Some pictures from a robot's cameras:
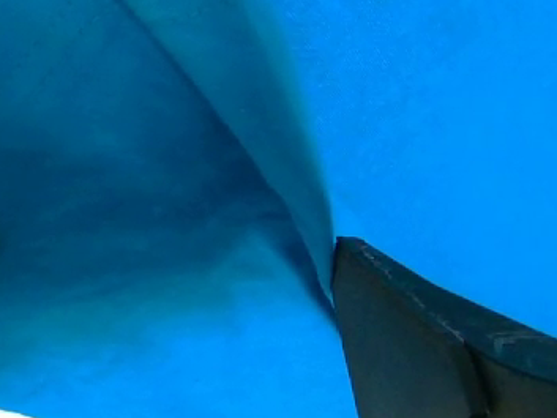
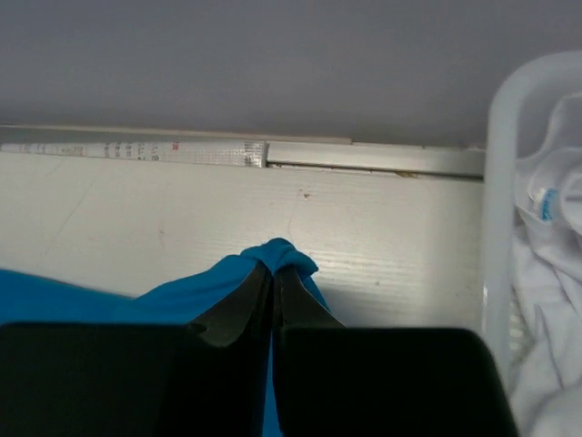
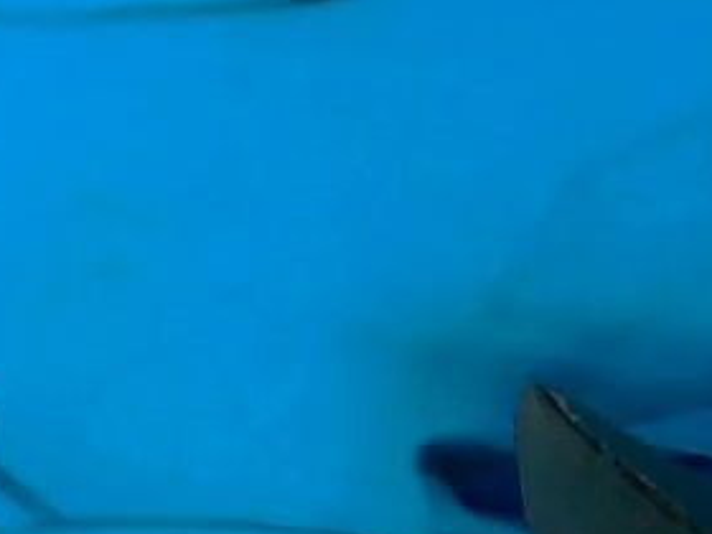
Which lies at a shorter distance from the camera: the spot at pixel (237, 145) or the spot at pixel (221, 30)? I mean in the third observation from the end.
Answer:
spot at pixel (221, 30)
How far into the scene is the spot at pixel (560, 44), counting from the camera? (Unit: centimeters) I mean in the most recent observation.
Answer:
21.9
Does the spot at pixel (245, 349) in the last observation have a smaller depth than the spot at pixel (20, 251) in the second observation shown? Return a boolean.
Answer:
true
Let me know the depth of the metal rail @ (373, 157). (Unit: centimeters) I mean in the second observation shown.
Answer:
30.3
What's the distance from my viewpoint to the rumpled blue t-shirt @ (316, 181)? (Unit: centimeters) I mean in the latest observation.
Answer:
26.0
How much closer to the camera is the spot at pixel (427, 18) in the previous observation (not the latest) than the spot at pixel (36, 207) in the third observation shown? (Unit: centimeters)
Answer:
15.5
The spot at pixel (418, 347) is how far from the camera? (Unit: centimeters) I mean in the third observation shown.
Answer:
24.8
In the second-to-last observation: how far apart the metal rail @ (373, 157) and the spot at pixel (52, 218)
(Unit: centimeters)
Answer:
30.9
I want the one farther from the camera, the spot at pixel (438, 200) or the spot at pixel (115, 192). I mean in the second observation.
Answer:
spot at pixel (115, 192)
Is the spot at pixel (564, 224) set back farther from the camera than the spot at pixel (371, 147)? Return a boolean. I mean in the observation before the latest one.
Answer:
false
